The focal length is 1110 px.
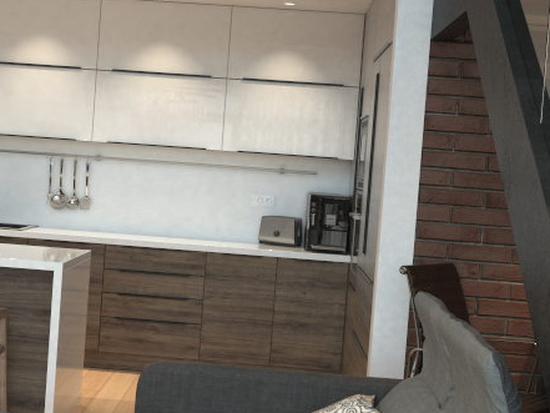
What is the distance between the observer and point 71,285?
5444mm

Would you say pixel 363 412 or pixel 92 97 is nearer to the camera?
pixel 363 412

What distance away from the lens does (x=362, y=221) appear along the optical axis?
625 cm

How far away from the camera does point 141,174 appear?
7.55 m

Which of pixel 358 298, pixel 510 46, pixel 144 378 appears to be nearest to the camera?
pixel 510 46

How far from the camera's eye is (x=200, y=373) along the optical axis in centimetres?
387

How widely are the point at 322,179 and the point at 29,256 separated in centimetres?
270

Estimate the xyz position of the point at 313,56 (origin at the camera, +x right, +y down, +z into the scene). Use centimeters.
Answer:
(25, -97, 720)

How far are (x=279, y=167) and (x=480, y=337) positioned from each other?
4825 mm

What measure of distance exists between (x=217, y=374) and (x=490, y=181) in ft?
6.18

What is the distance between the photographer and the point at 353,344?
6218 mm

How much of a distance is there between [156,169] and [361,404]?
13.8 feet

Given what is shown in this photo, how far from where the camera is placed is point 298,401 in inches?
153

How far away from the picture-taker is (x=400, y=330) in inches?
204

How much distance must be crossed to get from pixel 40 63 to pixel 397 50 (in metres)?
2.96

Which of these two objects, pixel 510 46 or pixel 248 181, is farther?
pixel 248 181

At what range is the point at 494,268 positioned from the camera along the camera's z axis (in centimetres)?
517

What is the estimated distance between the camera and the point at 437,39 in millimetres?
5098

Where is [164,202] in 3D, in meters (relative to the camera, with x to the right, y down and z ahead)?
(-0.76, -0.03, 7.56)

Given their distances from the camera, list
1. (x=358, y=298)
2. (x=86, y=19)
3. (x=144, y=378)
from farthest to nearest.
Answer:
1. (x=86, y=19)
2. (x=358, y=298)
3. (x=144, y=378)

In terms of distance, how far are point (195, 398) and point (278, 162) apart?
12.5 feet

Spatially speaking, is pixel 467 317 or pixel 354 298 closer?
pixel 467 317

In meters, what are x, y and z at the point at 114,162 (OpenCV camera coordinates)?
(-1.11, -0.30, 7.55)
